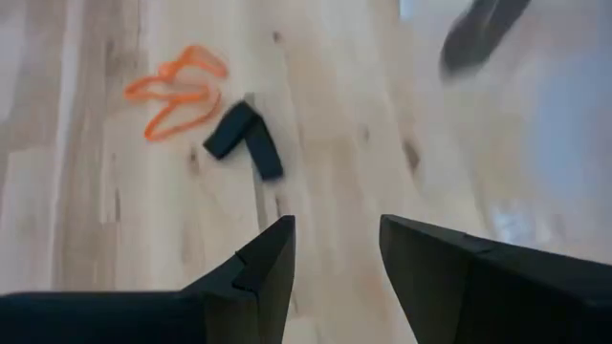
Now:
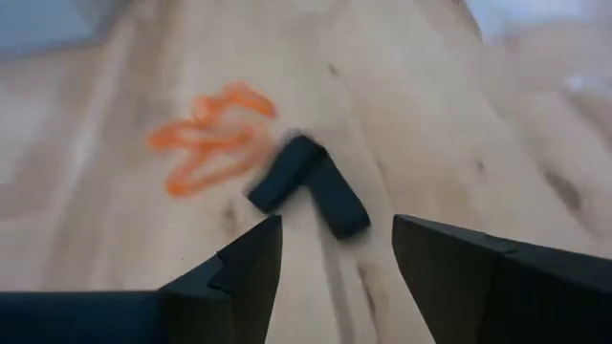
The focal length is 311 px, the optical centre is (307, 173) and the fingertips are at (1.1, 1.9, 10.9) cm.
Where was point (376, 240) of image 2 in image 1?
[288, 181]
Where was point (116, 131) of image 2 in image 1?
[95, 78]
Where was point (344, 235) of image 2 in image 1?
[269, 177]
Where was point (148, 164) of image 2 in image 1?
[128, 112]
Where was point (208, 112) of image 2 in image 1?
[175, 69]
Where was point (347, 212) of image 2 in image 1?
[270, 164]
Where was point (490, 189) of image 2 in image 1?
[368, 154]
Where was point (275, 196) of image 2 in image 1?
[226, 147]
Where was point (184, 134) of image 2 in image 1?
[155, 87]
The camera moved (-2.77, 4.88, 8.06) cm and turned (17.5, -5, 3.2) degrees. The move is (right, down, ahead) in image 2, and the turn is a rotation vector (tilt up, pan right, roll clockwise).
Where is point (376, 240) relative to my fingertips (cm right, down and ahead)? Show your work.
Same point in image 1: (288, 181)
Lens distortion: small
With the camera's turn undone = (288, 181) rotated by (-17.5, 5, -3.2) degrees = (318, 280)
Disparity in x = 318 - 376 = -58 px
Pixels from centre = 318 - 307 = 11 px
Depth = (focal length * move right - pixels from centre * move ahead) / disparity = (311 * (-2.77) - 11 * 8.06) / (-58) = (-861.47 - 88.66) / (-58) = -950.13 / (-58) = 16.4 cm
Right of the camera = (x - centre x) * depth / focal length = (376 - 307) * 16.4 / 311 = 3.6 cm
Down from the camera = (y - centre y) * depth / focal length = (240 - 173) * 16.4 / 311 = 3.5 cm
From the fingertips = (right, down, depth) - fingertips = (3.6, 3.5, 16.4) - (1.1, 1.9, 10.9) = (2.5, 1.6, 5.5) cm
Would the fingertips close on that exact spot? no
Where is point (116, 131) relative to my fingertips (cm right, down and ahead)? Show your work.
Same point in image 1: (95, 78)
Lens distortion: small
With the camera's turn undone = (95, 78) rotated by (-17.5, 5, -3.2) degrees = (138, 188)
Disparity in y = 188 - 131 = 57 px
Pixels from centre = 188 - 173 = 15 px
Depth = (focal length * move down - pixels from centre * move ahead) / disparity = (311 * 4.88 - 15 * 8.06) / 57 = (1517.68 - 120.9) / 57 = 1396.78 / 57 = 24.5 cm
Right of the camera ≈ -15.2 cm
Down from the camera ≈ -3.4 cm
From the fingertips = (right, down, depth) - fingertips = (-15.2, -3.4, 24.5) - (1.1, 1.9, 10.9) = (-16.3, -5.3, 13.6) cm
Would the fingertips close on that exact spot? no
